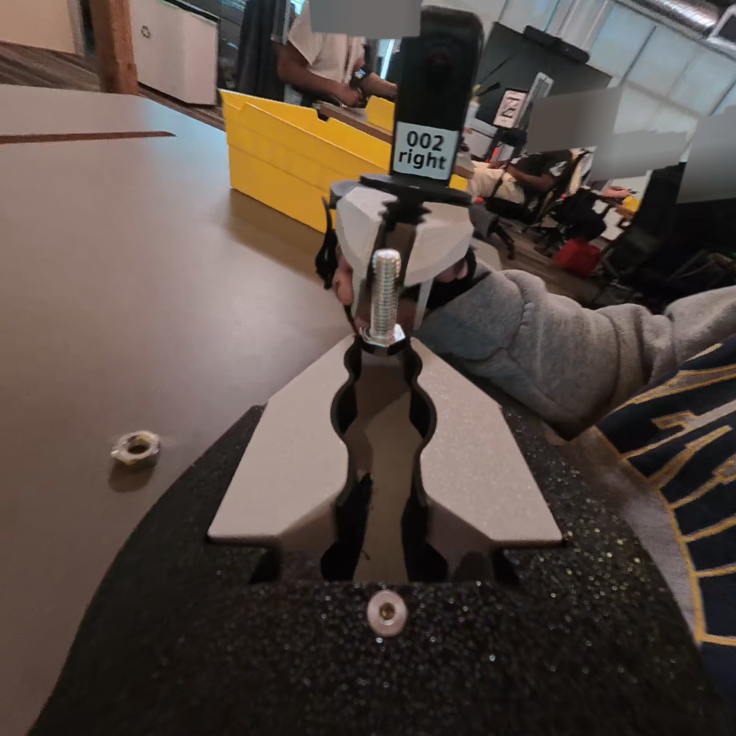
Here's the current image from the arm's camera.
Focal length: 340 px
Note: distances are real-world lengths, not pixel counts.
Operator: Point [599, 478] is how far from point [208, 133]?
Robot: about 80.3 cm
Operator: In three-dimensional space, how far apart are point [520, 83] and point [641, 403]?
Robot: about 584.7 cm
Operator: Estimate the real-world distance between point [610, 372] and point [668, 109].
Robot: about 704.8 cm
Operator: Out of point [208, 133] and point [610, 372], which is closer in?
Robot: point [610, 372]
Operator: What's the z-distance of point [641, 403] from the camera?
Robot: about 24.5 cm
